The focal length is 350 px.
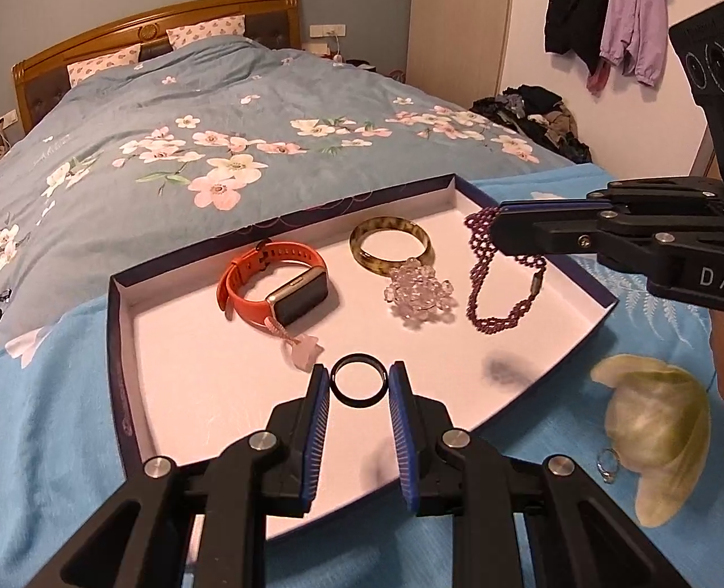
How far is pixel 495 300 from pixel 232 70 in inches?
60.47

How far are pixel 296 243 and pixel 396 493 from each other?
170 millimetres

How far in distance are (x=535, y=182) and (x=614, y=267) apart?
326mm

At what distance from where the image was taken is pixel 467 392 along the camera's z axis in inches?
7.24

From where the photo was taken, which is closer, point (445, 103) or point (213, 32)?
point (445, 103)

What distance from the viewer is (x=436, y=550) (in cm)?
12.4

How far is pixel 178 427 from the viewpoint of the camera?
0.157m

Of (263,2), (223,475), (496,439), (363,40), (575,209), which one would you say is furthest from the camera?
(363,40)

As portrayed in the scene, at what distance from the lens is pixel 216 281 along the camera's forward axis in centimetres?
23.1

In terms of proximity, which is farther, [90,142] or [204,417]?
[90,142]

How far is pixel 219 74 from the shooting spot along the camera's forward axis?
118.9 cm

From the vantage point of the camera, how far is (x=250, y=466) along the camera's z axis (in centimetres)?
6.9

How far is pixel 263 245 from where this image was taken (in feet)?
0.772

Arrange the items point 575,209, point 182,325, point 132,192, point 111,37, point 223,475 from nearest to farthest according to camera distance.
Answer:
point 223,475 → point 575,209 → point 182,325 → point 132,192 → point 111,37

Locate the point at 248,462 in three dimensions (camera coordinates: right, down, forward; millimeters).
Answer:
(-25, 38, 70)

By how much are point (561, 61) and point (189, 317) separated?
1889mm

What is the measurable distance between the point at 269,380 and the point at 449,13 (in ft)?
7.934

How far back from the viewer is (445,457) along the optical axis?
0.076 meters

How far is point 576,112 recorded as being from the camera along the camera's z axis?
51.13 inches

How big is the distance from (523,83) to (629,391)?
1912 millimetres

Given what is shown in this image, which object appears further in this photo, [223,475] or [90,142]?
[90,142]

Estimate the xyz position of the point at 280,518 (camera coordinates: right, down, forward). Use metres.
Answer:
(-0.036, 0.102, 0.131)

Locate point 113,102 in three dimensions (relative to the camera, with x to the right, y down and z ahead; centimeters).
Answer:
(-88.9, -67.9, 87.4)
